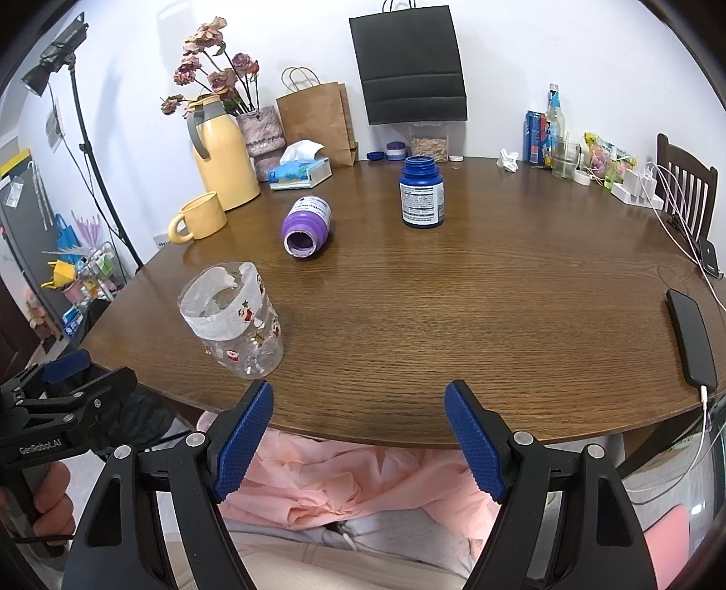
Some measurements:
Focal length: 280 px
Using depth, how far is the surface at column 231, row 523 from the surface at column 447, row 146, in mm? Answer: Roughly 881 mm in a straight line.
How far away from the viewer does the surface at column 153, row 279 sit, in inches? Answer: 17.2 in from the camera.
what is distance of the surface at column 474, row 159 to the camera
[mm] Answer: 663 mm, roughly.
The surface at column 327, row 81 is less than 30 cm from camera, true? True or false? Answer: false
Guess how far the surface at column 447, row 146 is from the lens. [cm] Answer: I'd estimate 62.8 cm.
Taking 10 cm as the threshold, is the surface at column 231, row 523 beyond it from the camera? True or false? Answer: true
